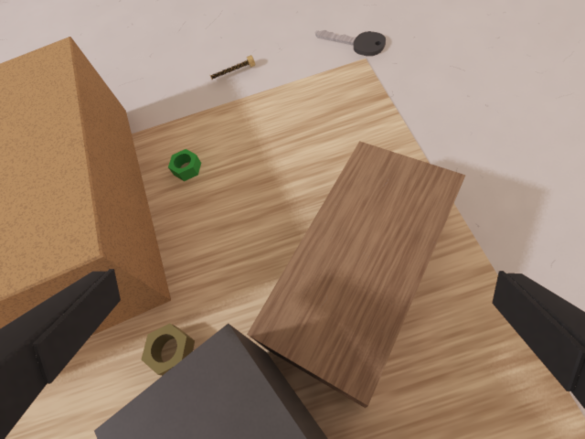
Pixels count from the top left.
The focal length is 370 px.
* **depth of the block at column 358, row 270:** 5.6 inches.
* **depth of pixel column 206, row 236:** 7.9 inches.
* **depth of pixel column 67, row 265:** 5.3 inches.
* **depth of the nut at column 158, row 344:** 6.7 inches.
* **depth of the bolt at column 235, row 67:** 10.2 inches.
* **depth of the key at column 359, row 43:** 10.0 inches.
